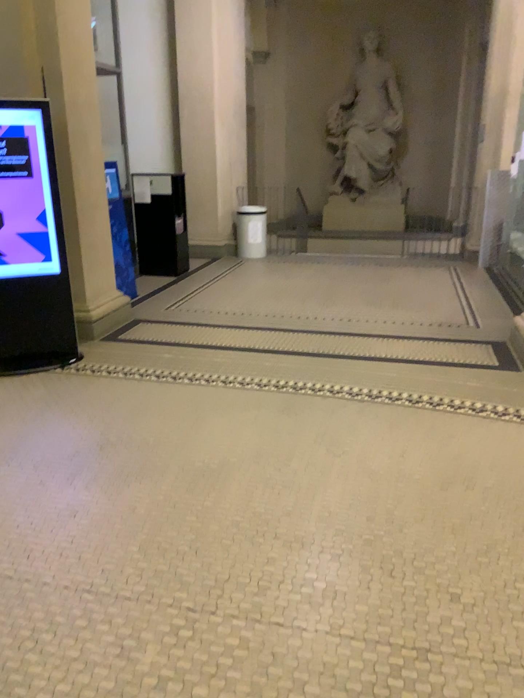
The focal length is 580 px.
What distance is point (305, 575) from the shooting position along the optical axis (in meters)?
2.13

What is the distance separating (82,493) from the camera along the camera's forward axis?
2.66 m

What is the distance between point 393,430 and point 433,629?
4.77 ft

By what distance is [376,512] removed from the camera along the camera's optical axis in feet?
8.22

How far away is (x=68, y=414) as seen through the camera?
3.47m

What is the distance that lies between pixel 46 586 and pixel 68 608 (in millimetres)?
154

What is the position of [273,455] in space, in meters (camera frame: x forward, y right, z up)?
(2.99, 0.06, -0.59)

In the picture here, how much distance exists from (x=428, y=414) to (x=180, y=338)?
85.4 inches

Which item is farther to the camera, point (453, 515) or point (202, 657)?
point (453, 515)

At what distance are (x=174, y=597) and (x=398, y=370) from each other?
101 inches

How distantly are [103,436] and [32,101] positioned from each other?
264 centimetres

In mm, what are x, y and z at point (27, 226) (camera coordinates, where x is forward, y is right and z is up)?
(4043, -1631, 804)

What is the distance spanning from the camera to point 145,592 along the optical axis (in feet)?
6.72

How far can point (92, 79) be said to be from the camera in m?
4.64

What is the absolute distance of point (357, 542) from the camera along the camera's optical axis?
2.31 m

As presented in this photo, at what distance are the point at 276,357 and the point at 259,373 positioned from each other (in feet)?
1.20

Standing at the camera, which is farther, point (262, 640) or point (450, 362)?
point (450, 362)

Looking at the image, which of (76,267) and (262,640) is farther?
(76,267)

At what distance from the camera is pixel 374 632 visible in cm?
188

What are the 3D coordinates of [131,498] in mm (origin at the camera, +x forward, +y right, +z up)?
(2617, -587, -713)

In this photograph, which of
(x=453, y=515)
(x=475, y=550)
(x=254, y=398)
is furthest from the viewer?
(x=254, y=398)

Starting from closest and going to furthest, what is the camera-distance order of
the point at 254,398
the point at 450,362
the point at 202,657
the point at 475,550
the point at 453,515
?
the point at 202,657 → the point at 475,550 → the point at 453,515 → the point at 254,398 → the point at 450,362

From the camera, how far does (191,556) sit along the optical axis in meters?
2.23
